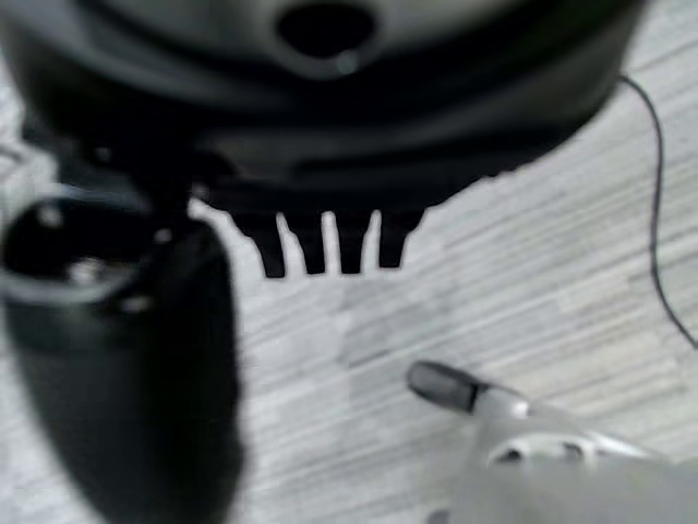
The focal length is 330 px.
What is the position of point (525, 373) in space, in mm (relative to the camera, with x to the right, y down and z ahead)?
(304, 174, 568)

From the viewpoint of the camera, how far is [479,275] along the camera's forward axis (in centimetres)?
59.9

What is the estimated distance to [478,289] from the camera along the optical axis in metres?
0.599

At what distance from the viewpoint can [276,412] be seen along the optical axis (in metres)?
0.714

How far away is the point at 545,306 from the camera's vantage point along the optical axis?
569 mm

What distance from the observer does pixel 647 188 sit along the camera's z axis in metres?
0.547

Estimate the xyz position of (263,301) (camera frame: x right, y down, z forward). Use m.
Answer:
(-0.194, 0.066, 0.749)

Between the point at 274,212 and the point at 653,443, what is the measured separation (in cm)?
72.2

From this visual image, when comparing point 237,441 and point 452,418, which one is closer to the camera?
point 237,441

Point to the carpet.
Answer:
(326, 240)

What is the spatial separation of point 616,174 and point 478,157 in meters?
0.679

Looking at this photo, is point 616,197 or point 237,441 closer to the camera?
point 237,441

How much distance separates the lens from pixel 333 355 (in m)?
0.677

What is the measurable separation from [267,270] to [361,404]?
1.883 ft

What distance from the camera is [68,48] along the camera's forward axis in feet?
0.137

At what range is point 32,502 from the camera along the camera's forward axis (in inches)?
31.58

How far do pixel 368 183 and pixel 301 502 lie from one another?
79.3 centimetres

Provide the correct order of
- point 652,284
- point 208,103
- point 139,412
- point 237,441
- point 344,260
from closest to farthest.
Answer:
point 208,103, point 139,412, point 237,441, point 344,260, point 652,284
